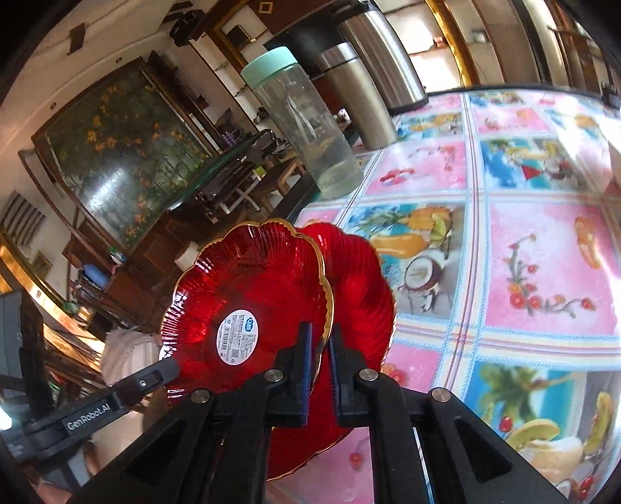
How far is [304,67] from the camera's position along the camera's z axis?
1.813 meters

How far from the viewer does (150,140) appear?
2.113m

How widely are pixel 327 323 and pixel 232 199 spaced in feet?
6.560

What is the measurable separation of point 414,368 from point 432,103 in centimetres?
54.5

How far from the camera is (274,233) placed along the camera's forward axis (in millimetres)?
174

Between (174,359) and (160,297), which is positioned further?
(160,297)

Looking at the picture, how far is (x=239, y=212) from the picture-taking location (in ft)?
4.650

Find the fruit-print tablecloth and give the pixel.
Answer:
(543, 271)

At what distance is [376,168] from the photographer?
0.310 metres

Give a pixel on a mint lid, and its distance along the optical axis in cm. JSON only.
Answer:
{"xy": [270, 66], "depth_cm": 18.6}

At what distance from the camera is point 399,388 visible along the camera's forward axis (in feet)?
0.234

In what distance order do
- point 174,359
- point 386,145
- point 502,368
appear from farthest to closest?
point 386,145
point 174,359
point 502,368

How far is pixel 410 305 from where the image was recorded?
6.22 inches

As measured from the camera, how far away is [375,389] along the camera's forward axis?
71 millimetres

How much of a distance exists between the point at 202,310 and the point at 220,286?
28mm

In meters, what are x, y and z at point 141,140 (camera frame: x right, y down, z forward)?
(-2.138, -1.545, 2.020)

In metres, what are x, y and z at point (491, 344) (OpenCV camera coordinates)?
(0.104, 0.046, 0.109)

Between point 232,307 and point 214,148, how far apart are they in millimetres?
3463

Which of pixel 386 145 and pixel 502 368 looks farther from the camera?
pixel 386 145
